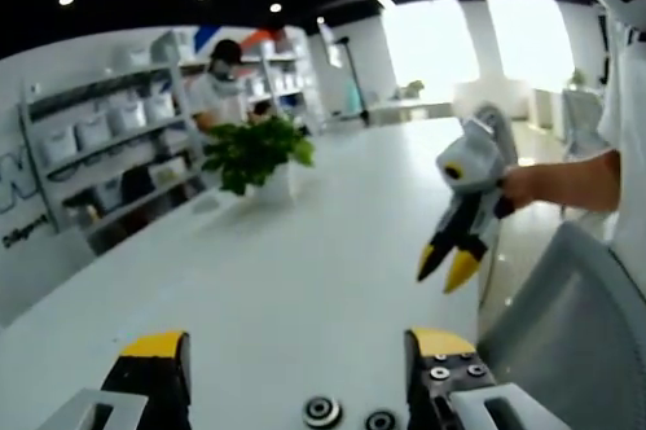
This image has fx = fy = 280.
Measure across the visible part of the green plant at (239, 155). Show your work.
Actual span ≈ 31.7 cm
Edge pixels: (206, 170), (298, 131)
Apparent span = sqrt((298 - 206)^2 + (170 - 131)^2) = 100 px
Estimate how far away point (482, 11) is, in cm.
308.1
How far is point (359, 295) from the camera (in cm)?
41.9
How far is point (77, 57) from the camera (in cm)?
181.3
